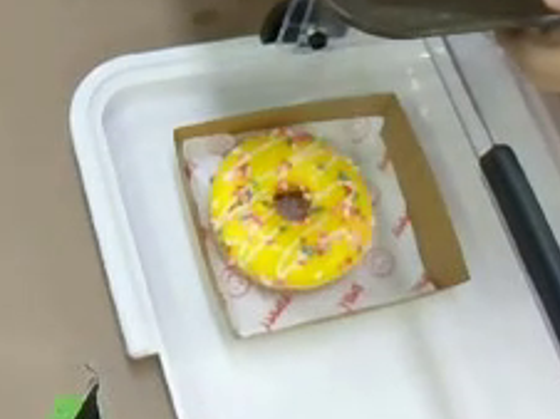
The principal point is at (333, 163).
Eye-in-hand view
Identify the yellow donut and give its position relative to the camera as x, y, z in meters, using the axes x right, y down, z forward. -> (-0.024, 0.018, 0.499)
